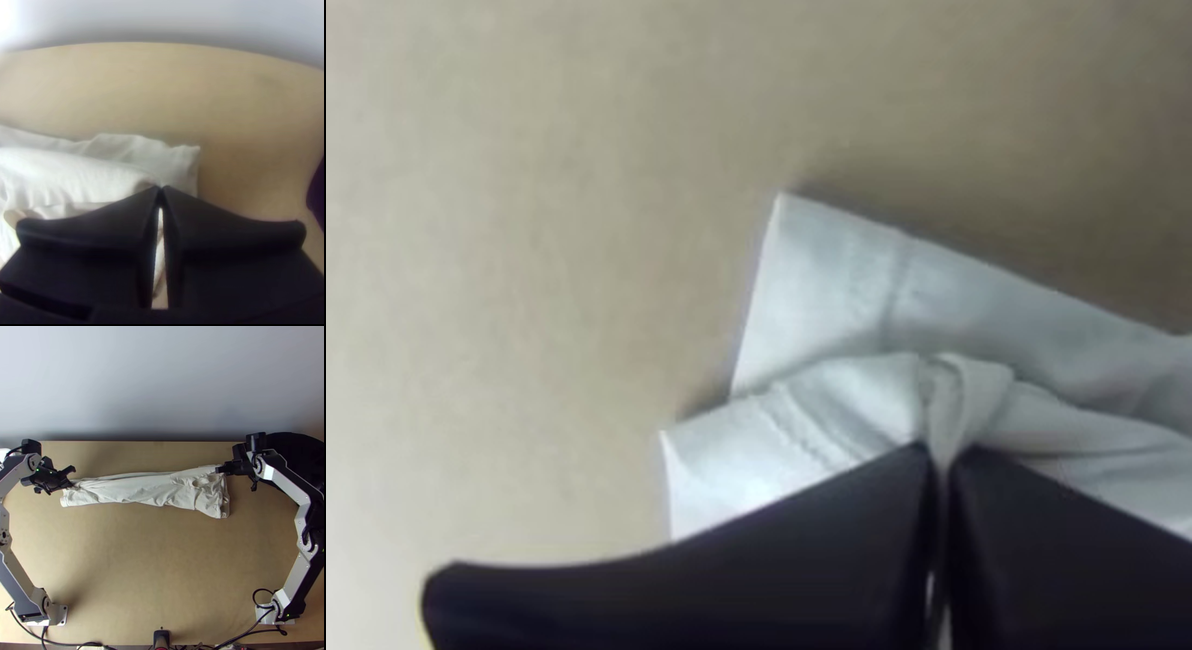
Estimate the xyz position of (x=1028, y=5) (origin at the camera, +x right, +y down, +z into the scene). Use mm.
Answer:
(50, -62, 129)

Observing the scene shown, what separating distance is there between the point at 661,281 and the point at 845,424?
4.0cm

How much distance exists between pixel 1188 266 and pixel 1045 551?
11.0 centimetres

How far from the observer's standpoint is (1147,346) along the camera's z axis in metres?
0.122

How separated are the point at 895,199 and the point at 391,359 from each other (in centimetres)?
9.4

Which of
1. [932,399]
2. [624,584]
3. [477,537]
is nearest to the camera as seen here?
[624,584]

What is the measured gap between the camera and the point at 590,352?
125 mm

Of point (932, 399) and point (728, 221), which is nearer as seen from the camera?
point (932, 399)

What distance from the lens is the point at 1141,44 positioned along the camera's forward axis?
13.4 cm

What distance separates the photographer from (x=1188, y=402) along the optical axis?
125mm

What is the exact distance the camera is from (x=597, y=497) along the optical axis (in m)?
0.127

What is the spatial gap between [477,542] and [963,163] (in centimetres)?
11.2

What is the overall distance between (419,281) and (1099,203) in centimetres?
12.8

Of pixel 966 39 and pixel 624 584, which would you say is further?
pixel 966 39

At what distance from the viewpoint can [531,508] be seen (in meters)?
0.126

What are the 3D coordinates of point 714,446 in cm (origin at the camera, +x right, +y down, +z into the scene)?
(-0.8, 2.0, 12.0)

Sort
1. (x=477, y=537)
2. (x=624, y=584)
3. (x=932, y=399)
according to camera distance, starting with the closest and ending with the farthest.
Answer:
1. (x=624, y=584)
2. (x=932, y=399)
3. (x=477, y=537)

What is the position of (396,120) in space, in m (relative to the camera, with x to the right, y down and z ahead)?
(-0.064, -0.033, 0.115)

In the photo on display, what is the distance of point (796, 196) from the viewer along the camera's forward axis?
127mm

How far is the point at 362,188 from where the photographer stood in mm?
115

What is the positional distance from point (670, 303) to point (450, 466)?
0.049m

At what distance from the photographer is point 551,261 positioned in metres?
0.122
